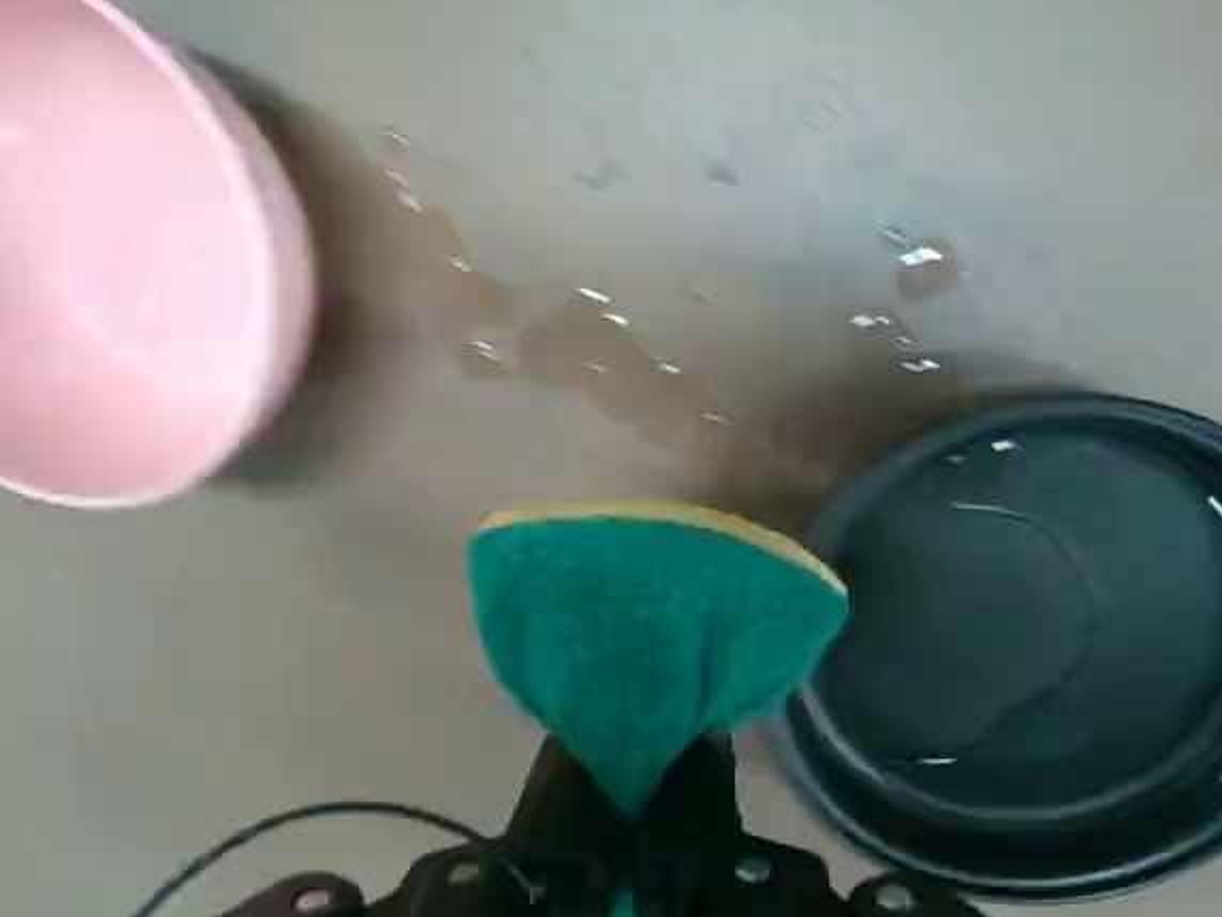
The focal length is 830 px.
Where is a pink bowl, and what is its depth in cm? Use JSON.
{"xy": [154, 234], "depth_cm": 25.0}
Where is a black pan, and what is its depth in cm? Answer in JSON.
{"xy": [1084, 676], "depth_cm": 25.9}
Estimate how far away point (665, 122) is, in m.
0.226
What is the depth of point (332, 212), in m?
0.249
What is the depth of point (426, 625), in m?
0.292
